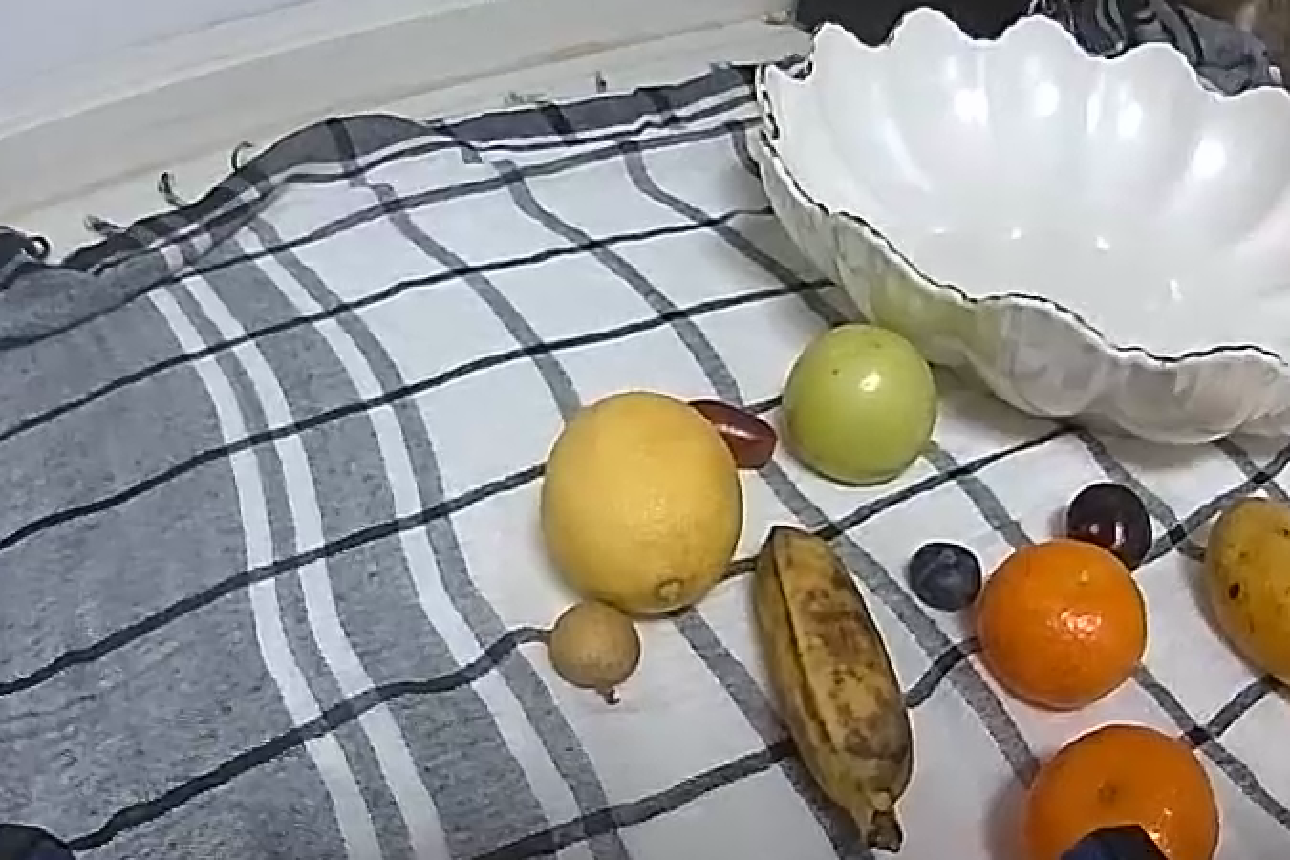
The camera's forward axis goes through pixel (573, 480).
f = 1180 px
Tell me the x, y and z of the large yellow citrus as seen from the camera, in centimeters, with x right, y down, z forward.

(1.8, 0.0, 29.8)

